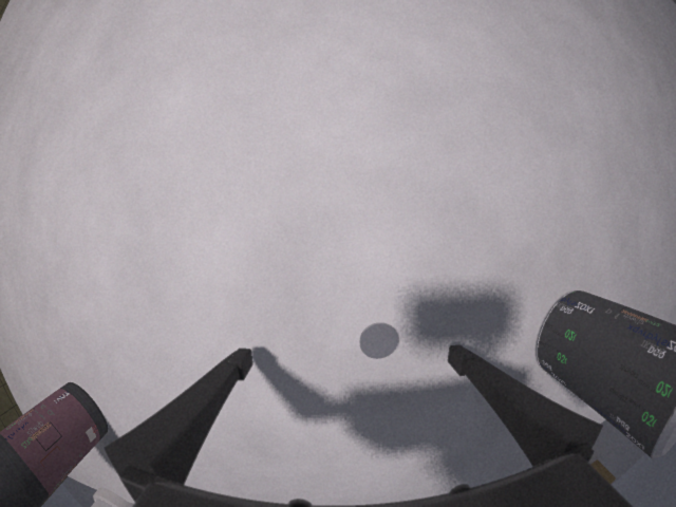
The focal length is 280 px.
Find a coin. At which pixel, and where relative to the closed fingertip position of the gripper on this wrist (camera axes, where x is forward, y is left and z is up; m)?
(378, 340), offset (0.010, -0.015, 0.007)

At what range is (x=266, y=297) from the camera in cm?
14.8

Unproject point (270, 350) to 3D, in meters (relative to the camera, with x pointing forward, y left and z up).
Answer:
(0.152, 0.039, -0.056)

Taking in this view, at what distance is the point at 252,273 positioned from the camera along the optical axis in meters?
0.15

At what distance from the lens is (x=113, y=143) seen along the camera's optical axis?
13.4 centimetres

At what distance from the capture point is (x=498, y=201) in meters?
0.14

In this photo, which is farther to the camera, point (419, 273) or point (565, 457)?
point (419, 273)

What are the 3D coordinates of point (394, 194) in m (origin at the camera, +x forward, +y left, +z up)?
(0.142, -0.030, 0.031)

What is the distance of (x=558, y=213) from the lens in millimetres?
144

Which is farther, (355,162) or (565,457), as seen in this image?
(355,162)

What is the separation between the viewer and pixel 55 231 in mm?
140

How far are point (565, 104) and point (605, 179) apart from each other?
6.8 centimetres

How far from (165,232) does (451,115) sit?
0.18 m

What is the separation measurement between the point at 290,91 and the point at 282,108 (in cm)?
1.1

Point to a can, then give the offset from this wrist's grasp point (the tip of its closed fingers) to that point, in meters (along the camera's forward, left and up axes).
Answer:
[605,361], offset (-0.050, -0.133, -0.001)

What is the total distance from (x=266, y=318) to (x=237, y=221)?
2.21 inches

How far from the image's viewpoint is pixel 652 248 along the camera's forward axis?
0.492ft

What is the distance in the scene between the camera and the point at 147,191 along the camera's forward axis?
139mm

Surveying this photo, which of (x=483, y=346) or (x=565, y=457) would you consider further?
(x=483, y=346)
